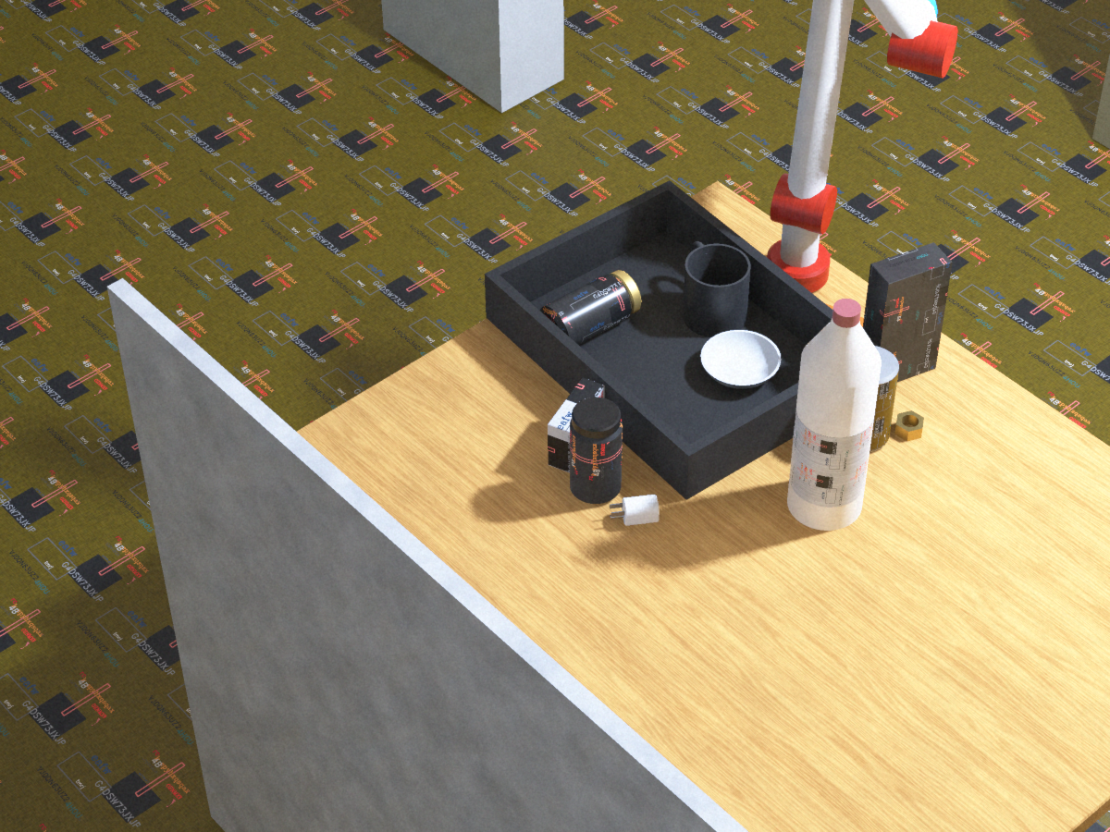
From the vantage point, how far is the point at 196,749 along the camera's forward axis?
10.481 ft

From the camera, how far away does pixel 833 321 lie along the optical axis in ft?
8.060

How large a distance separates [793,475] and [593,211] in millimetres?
1473

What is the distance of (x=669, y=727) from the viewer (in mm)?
2443

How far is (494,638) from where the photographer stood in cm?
208.9

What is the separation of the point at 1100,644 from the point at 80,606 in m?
1.569

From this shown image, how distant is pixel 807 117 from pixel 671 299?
0.304m

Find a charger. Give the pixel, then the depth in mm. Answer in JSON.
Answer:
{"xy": [637, 509], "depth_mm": 2628}

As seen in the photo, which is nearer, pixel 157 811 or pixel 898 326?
pixel 898 326

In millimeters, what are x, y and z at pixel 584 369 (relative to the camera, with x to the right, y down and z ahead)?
(35, -56, 2741)

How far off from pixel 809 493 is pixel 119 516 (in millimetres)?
1321

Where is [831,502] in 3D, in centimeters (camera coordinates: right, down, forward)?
(31.7, 9.9, 260.6)

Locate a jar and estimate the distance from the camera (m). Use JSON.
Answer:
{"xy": [596, 450], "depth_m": 2.600}

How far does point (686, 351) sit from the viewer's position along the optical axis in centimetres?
284.9

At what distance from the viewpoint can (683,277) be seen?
2.947 m

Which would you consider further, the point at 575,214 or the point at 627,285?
the point at 575,214

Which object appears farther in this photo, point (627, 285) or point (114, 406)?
point (114, 406)

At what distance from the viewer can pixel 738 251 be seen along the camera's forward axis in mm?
2853

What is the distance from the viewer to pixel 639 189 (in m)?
4.053
